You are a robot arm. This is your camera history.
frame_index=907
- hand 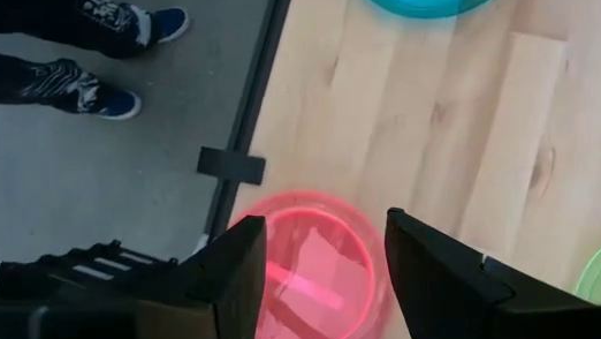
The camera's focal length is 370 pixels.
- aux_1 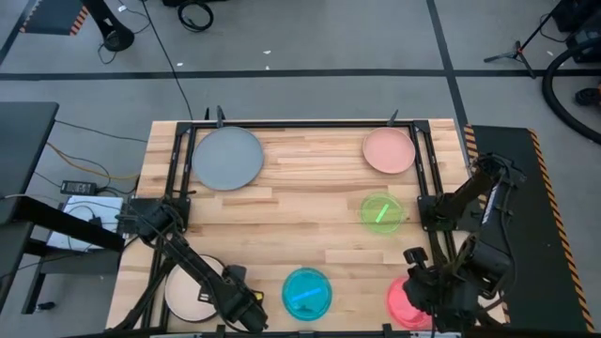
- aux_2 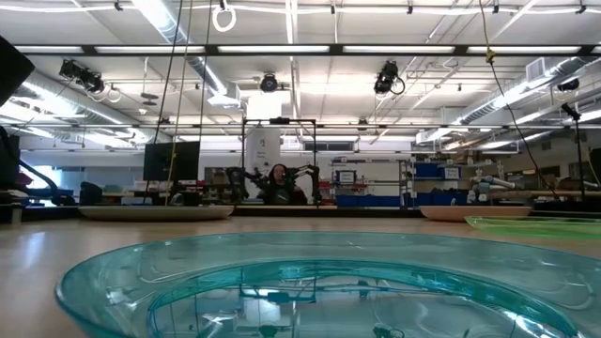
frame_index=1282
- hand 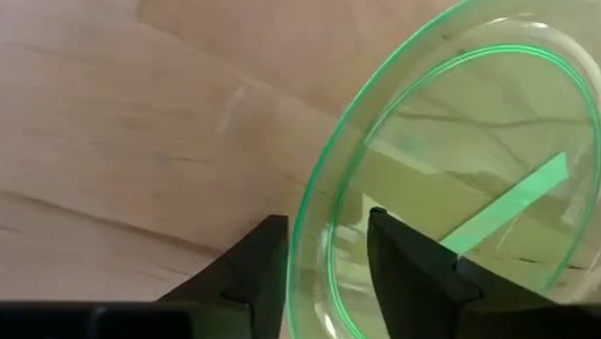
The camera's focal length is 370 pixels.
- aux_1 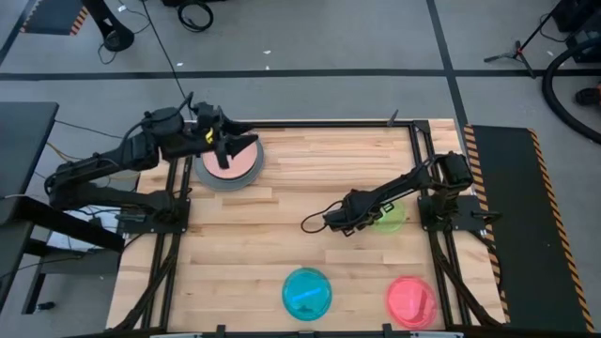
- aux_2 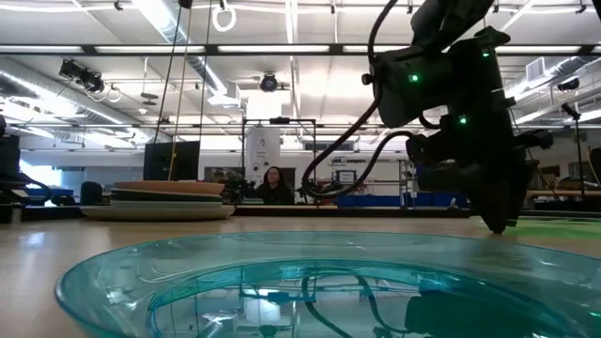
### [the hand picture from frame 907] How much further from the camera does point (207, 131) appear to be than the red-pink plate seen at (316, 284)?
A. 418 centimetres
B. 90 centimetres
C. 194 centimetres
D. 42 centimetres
B.

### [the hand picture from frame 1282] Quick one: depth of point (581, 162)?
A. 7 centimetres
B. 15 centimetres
B.

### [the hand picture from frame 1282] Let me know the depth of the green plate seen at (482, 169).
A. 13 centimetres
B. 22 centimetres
A.

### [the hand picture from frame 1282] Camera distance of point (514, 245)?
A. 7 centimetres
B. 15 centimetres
B.

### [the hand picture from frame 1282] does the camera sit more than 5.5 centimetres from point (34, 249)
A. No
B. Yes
B.

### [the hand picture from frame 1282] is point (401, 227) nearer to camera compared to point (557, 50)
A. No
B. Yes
B.

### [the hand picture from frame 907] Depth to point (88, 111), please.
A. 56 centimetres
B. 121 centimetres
B.

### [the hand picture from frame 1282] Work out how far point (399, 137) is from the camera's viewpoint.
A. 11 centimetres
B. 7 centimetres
A.

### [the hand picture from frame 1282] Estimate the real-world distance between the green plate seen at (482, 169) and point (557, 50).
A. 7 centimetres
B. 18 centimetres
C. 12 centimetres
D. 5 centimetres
D.

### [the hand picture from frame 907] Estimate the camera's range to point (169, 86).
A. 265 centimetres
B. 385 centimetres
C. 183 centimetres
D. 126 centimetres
D.

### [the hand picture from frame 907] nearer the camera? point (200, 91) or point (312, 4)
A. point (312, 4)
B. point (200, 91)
A.

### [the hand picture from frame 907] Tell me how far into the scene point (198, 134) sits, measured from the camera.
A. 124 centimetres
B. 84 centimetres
A.

